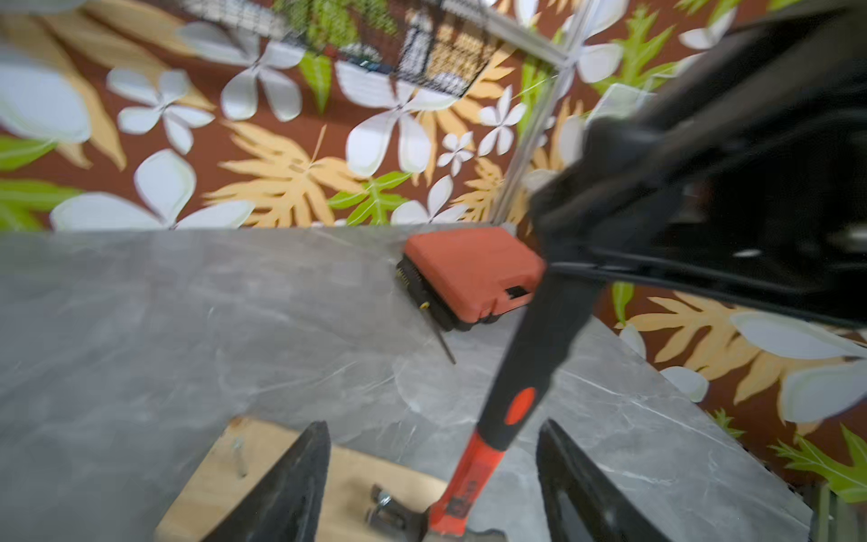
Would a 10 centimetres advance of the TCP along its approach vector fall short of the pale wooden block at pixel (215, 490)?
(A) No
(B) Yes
(A)
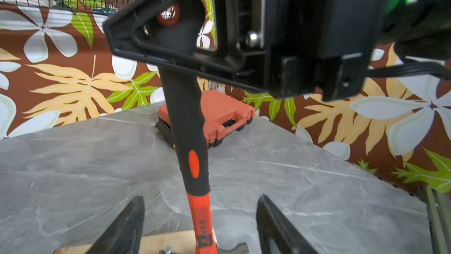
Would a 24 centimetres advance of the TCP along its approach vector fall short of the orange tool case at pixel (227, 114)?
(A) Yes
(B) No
(A)
